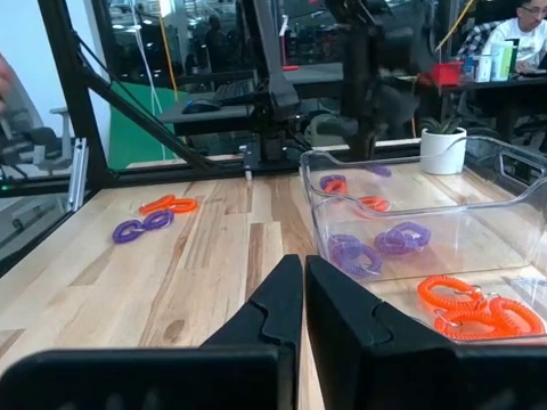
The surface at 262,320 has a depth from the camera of 66 millimeters.
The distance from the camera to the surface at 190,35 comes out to 3376 millimeters.
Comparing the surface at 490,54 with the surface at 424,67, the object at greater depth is the surface at 490,54.
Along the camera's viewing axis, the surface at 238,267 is 444 millimeters out.
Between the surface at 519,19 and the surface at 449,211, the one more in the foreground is the surface at 449,211.
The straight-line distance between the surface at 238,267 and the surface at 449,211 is 238 millimeters.
